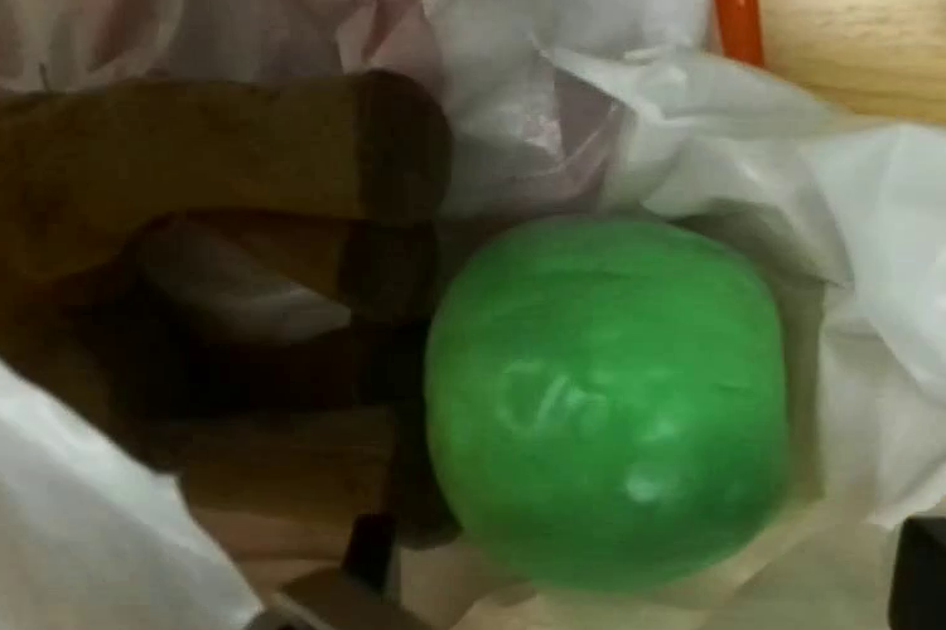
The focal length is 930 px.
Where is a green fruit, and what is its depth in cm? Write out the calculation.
Location: (603, 348)
Endpoints: (607, 219), (607, 589)
Apparent size = 589 - 219 = 370 px
Physical size: about 7.1 cm
Depth = focal length * physical size / apparent size = 930 * 7.1 / 370 = 17.8 cm
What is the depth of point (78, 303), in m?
0.202
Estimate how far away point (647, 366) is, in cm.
16.3
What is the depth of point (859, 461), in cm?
18.7
